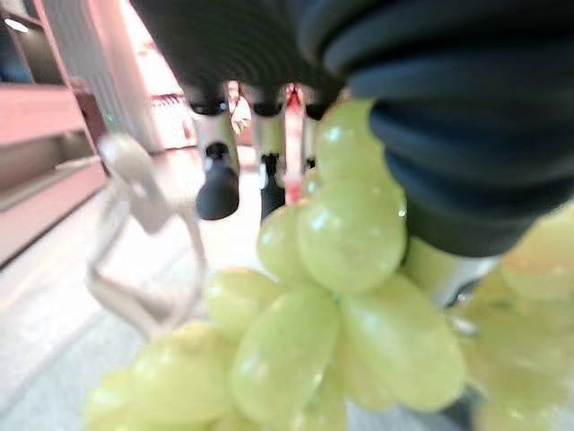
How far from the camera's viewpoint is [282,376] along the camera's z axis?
63 mm

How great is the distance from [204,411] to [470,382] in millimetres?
87

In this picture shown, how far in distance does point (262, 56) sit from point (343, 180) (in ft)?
0.118

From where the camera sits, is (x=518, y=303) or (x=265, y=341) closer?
(x=265, y=341)

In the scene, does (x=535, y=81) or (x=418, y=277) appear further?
(x=418, y=277)

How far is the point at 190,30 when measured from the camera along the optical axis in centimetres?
6.0

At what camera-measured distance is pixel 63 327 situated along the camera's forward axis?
90.8 centimetres

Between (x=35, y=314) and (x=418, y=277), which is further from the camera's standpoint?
(x=35, y=314)

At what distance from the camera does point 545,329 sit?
3.24 inches

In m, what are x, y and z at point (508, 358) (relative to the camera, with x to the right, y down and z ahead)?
(0.066, 0.040, 0.087)

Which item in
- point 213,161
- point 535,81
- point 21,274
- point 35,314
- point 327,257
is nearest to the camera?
point 535,81

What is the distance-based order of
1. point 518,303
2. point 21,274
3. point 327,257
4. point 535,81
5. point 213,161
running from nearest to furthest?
point 535,81
point 327,257
point 518,303
point 213,161
point 21,274

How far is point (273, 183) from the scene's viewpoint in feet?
0.434

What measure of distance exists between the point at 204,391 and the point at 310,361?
0.091ft

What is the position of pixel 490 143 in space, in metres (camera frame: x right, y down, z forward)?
(0.027, -0.012, 0.039)

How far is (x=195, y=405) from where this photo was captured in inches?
2.72

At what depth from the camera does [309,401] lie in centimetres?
7.3

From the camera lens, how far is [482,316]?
8.9 cm

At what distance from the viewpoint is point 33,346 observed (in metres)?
0.842

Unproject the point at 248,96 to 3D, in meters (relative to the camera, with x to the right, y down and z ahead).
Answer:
(-0.016, -0.046, 0.096)

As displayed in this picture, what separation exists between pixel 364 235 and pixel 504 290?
0.204ft

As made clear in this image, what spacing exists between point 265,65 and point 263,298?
6.1 centimetres
